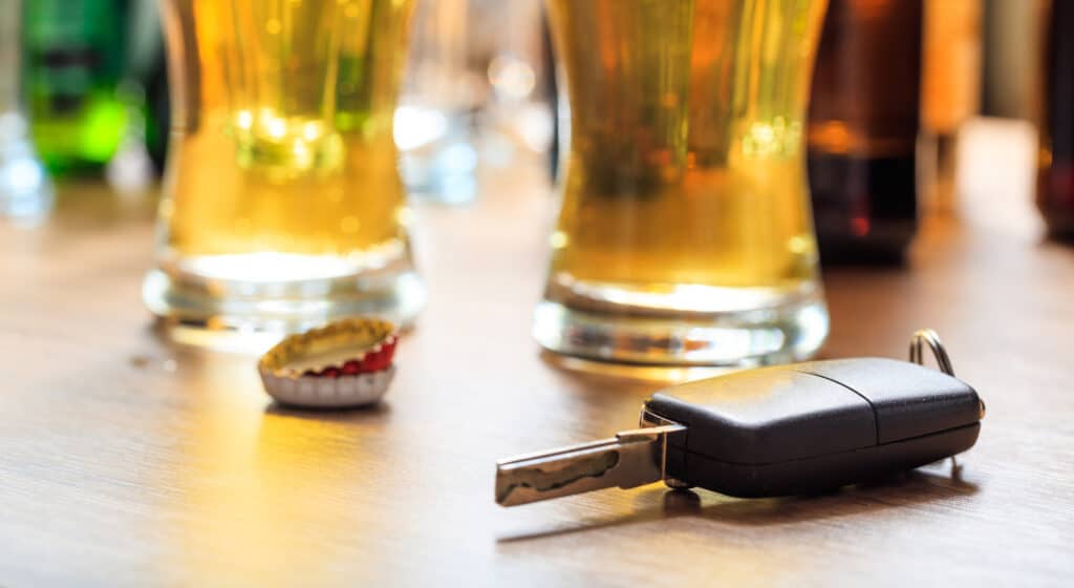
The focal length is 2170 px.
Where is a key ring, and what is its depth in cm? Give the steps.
Pixel: (936, 353)
Edge pixels: (914, 333), (984, 415)
Size in pixels = √((984 − 914)² + (415 − 333)²) = 108 px
Real size ≈ 2.3 cm
Distance from the camera = focal length × real size ÷ size in pixels = 2170 × 2.3 ÷ 108 = 46.2 cm
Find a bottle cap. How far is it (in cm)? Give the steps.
Pixel: (331, 364)
Edge pixels: (261, 379), (394, 351)
Size in pixels = √((394 − 261)² + (379 − 351)²) = 136 px
Real size ≈ 3.1 cm
Distance from the camera = focal length × real size ÷ size in pixels = 2170 × 3.1 ÷ 136 = 49.5 cm
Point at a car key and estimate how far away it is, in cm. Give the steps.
Pixel: (771, 434)
Edge pixels: (496, 477), (978, 399)
Size in pixels = √((978 − 496)² + (477 − 399)²) = 488 px
Real size ≈ 9.3 cm
Distance from the camera = focal length × real size ÷ size in pixels = 2170 × 9.3 ÷ 488 = 41.4 cm
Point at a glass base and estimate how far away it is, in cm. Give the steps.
Pixel: (686, 330)
Edge pixels: (534, 330), (825, 330)
Size in pixels = 825 − 534 = 291 px
Real size ≈ 7.2 cm
Distance from the camera = focal length × real size ÷ size in pixels = 2170 × 7.2 ÷ 291 = 53.7 cm
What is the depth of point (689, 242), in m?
0.529
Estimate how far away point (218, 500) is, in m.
0.417
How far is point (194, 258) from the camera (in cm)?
58.8
